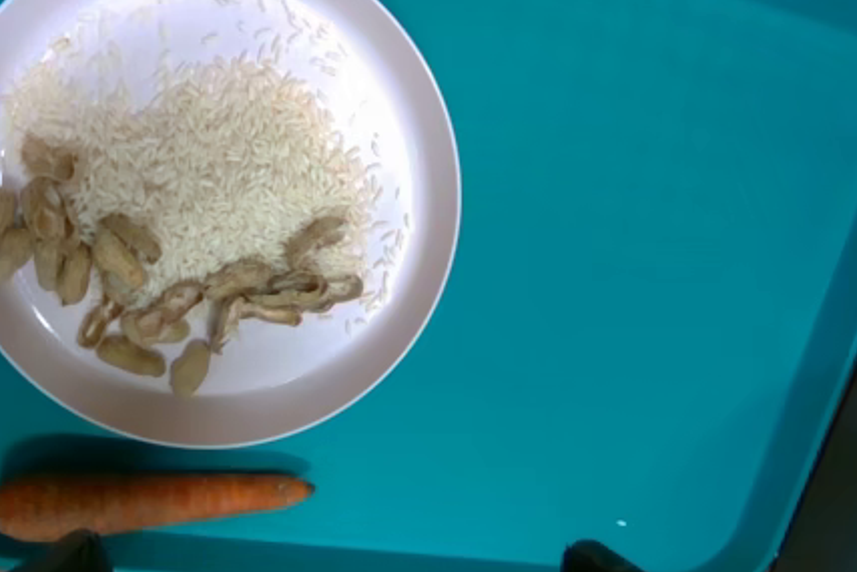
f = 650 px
Across the image, toward the white plate seen at [292, 374], which way does the carrot need to go? Left or right? Answer: right
Tell me whether the white plate seen at [292, 374] needs to go down or up in the image to reach the carrot. Answer: down
